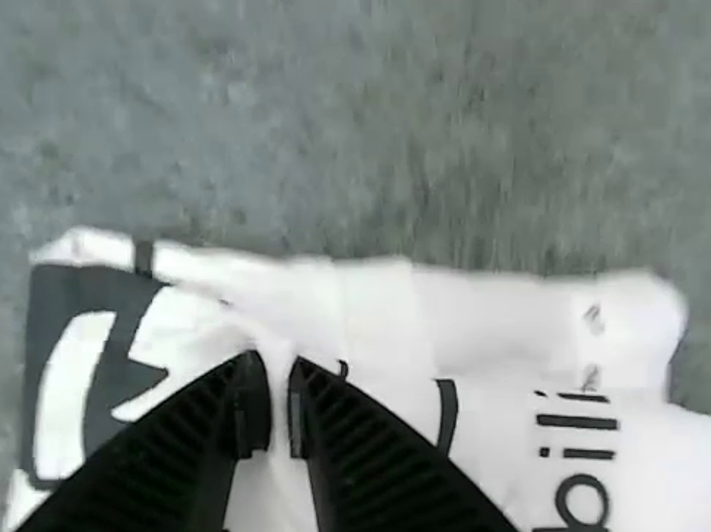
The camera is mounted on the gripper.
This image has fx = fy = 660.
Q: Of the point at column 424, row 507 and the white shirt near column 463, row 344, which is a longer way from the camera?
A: The white shirt near column 463, row 344.
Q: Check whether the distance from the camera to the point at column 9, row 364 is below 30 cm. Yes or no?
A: Yes.
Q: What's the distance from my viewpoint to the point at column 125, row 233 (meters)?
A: About 0.143 m.
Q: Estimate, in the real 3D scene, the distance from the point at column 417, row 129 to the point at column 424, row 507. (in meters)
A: About 0.097 m.
